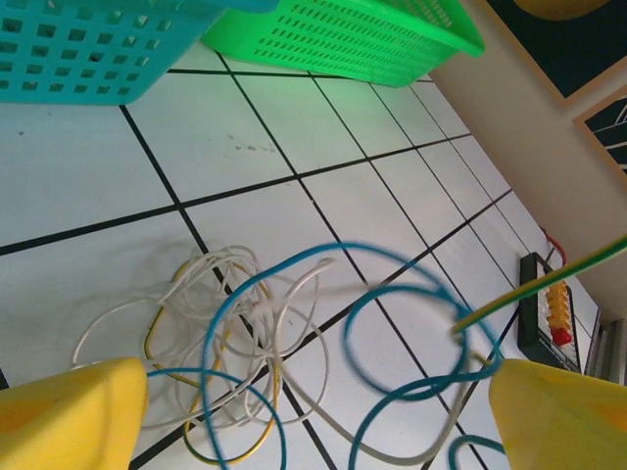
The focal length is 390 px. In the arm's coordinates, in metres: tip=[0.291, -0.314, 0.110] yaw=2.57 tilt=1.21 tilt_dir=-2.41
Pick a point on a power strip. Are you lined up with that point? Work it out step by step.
Power strip: pixel (549, 313)
Going straight down, the gripper lands at: (175, 441)
Offset right in the image: about 0.339 m
Offset up in the image: about 0.146 m
Image right, in the arm's axes = (cos(yaw), sin(yaw)) = (cos(2.57), sin(2.57)) = (-0.841, 0.541)
Image up, in the arm's axes = (-sin(yaw), cos(yaw)) = (-0.541, -0.841)
Move = offset right * image right + offset up * image up = 0.339 * (-0.841, 0.541) + 0.146 * (-0.541, -0.841) = (-0.364, 0.061) m
Goal = tip + move = (0.291, -0.314) + (-0.364, 0.061) = (-0.073, -0.253) m
Length of the move = sqrt((-0.364)^2 + 0.061^2) = 0.369 m
Lined up (within 0.02 m)? 0.369 >= 0.02, so no
